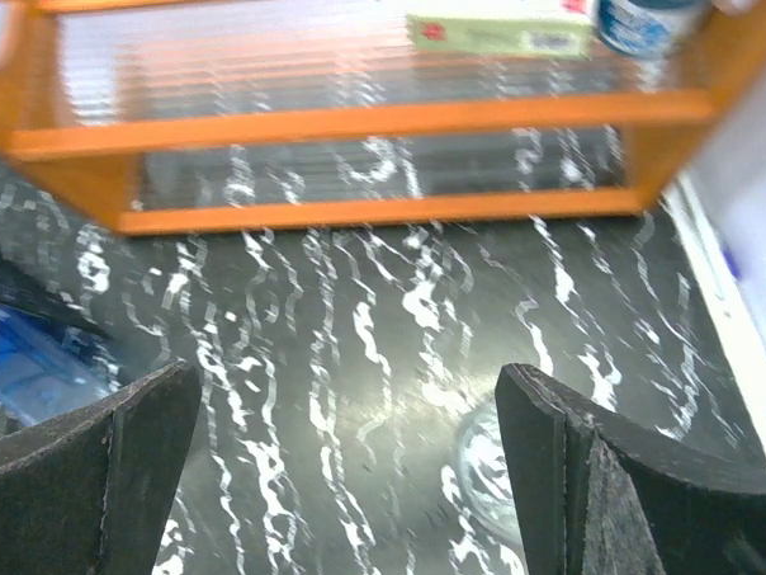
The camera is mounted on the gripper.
**To put the rack near 161,107 at the image centre by sliding the object itself, should it move right or left?
[A] right
[B] left**
A

**If the rack near 161,107 gets towed away from the middle of the image, which side goes last, left or right?
[A] left
[B] right**
B

